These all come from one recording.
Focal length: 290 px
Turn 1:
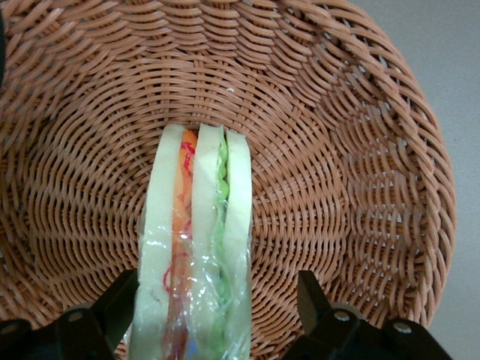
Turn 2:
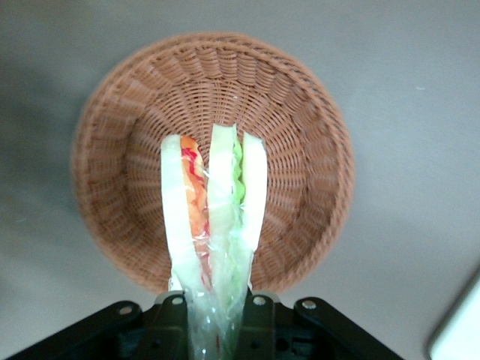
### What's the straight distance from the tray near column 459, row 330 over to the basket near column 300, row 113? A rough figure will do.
Close to 15 in.

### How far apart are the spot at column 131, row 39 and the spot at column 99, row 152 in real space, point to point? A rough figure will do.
My estimate is 5 in.

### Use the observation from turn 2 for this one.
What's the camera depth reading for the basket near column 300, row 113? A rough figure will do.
12 in or so.

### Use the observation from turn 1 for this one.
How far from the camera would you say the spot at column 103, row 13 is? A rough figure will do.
Roughly 6 in from the viewpoint.

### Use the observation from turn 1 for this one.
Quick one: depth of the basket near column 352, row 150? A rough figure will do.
Estimated at 7 in.

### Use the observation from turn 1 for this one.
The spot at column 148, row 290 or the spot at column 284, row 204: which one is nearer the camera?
The closer one is the spot at column 148, row 290.

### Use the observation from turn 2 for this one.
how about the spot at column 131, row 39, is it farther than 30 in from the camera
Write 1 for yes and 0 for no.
0

